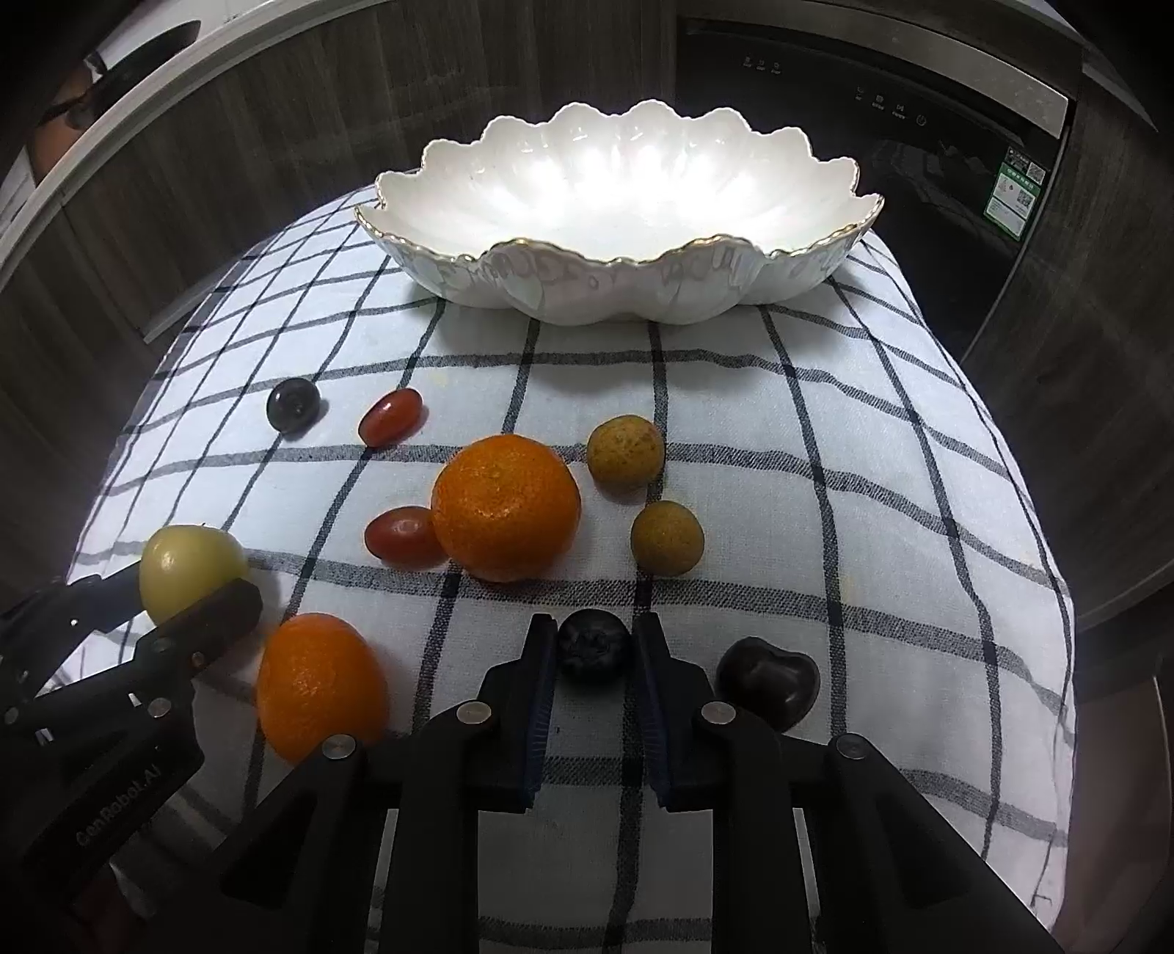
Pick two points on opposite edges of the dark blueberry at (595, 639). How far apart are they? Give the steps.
Physical size ~ 2.2 cm
Endpoints: (595, 608), (595, 687)
Size in the image = 687 - 608 = 79 px
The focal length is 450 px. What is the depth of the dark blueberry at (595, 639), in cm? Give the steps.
Depth = focal length * physical size / size in the image = 450 * 2.2 / 79 = 12.5 cm
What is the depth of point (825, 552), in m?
0.14
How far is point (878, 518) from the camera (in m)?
0.14
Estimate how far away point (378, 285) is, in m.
0.25
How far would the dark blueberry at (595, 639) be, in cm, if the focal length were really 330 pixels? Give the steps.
Depth = focal length * physical size / size in the image = 330 * 2.2 / 79 = 9.2 cm
